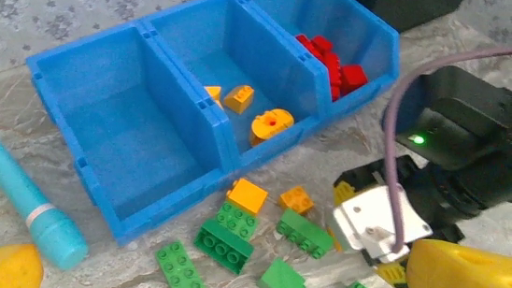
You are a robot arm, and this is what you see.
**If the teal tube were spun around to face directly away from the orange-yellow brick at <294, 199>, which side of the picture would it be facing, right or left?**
left

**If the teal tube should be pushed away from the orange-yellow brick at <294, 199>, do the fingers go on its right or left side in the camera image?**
right

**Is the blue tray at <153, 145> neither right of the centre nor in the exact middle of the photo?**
yes

